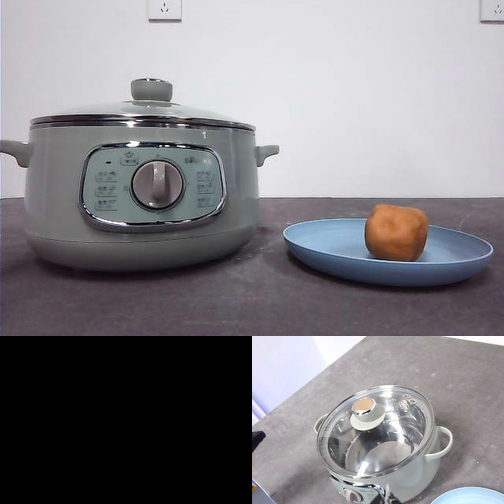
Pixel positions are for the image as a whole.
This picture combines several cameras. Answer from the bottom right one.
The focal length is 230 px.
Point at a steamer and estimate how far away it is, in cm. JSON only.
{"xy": [417, 475], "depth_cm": 43.4}
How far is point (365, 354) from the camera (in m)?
0.907
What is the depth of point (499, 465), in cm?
48.4
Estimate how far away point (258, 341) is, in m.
1.226
